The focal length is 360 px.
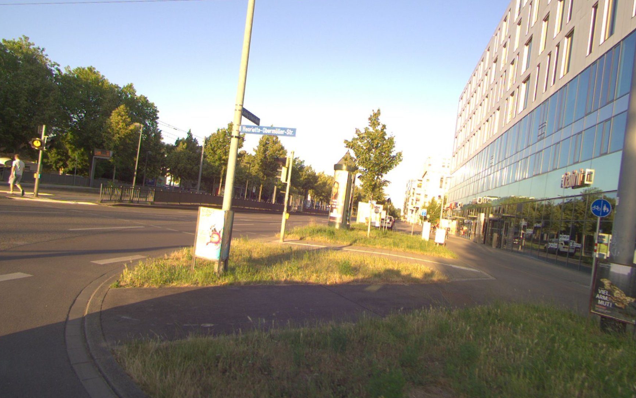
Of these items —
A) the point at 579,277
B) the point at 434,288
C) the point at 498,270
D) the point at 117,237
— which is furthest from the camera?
the point at 579,277

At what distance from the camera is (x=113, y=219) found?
39.8 ft

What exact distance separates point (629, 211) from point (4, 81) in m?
48.9

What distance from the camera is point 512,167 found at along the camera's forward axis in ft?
104

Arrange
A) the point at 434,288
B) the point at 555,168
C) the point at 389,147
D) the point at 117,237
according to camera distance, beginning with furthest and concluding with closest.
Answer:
the point at 555,168 → the point at 389,147 → the point at 117,237 → the point at 434,288

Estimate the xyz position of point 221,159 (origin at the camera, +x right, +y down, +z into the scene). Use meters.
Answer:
(-8.71, -3.45, 32.75)

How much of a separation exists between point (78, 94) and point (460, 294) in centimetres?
5482

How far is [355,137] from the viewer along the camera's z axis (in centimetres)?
2032

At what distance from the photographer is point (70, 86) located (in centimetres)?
4784

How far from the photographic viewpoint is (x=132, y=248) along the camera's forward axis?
7.90 m

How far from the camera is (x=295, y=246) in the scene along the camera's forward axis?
11.2 metres

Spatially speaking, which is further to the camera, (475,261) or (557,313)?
(475,261)

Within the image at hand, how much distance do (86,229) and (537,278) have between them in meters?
14.0

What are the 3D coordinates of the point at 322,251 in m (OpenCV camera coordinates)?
(0.13, 1.52, 10.95)

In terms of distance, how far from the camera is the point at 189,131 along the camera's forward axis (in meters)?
67.7

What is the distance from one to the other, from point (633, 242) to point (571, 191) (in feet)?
55.4

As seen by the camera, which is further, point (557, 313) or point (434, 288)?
point (434, 288)

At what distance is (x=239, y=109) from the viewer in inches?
266

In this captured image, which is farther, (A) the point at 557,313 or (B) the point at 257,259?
(B) the point at 257,259

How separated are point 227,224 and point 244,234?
8.51m

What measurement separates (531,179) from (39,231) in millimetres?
28788

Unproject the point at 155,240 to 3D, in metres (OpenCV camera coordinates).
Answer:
(-4.32, 1.05, 9.56)

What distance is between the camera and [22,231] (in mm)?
7468
